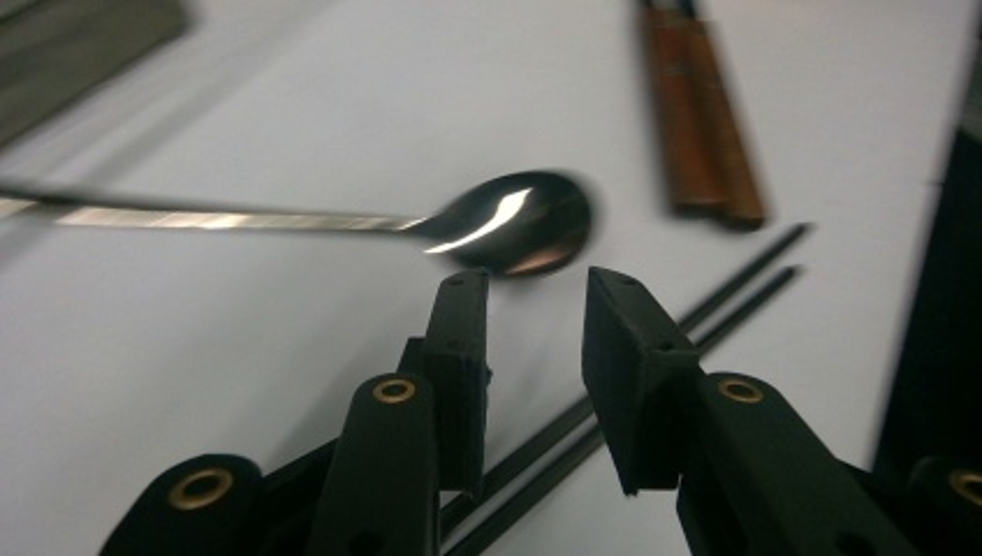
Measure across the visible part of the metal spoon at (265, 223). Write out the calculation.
Real span ≈ 15.7 cm
Edges: (52, 223), (589, 223)
Apparent span = 589 - 52 = 537 px
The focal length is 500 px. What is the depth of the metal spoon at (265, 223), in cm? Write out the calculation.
Distance = focal length × real span / apparent span = 500 × 15.7 / 537 = 14.6 cm
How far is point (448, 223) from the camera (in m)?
0.15
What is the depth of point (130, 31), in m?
0.16
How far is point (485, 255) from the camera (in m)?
0.15
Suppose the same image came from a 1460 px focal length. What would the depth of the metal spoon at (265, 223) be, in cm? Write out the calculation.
Distance = focal length × real span / apparent span = 1460 × 15.7 / 537 = 42.7 cm
